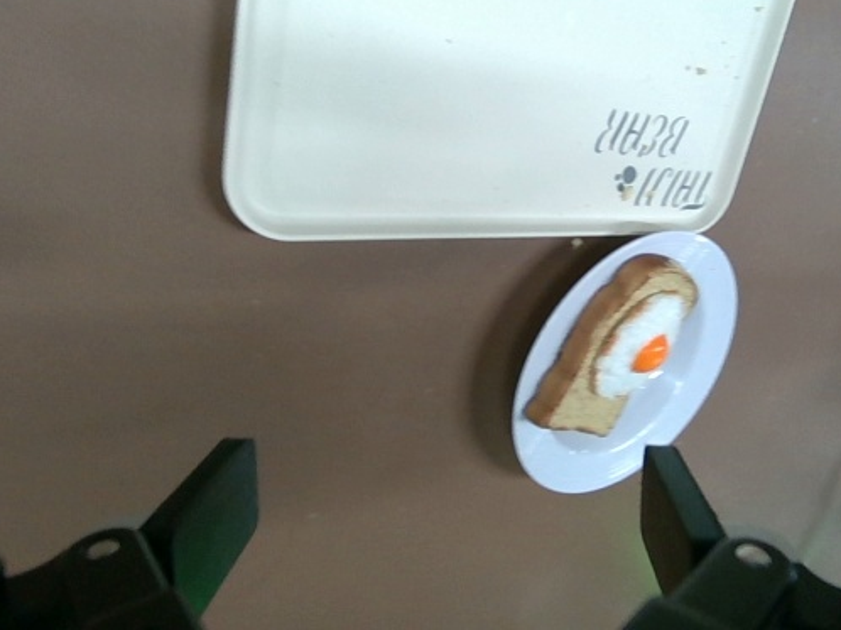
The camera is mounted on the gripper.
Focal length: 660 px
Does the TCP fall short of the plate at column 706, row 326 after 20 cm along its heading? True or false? True
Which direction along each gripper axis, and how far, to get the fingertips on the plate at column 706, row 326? It's 18.2 cm right, 4.5 cm down and 35.8 cm forward.
